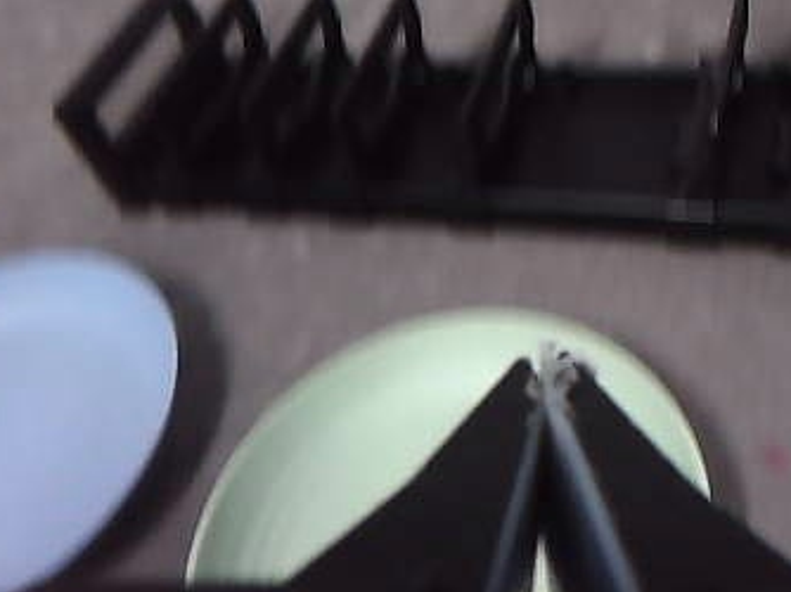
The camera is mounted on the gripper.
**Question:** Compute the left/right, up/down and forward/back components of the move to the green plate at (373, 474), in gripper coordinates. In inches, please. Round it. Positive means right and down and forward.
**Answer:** [-3, 8, 10]

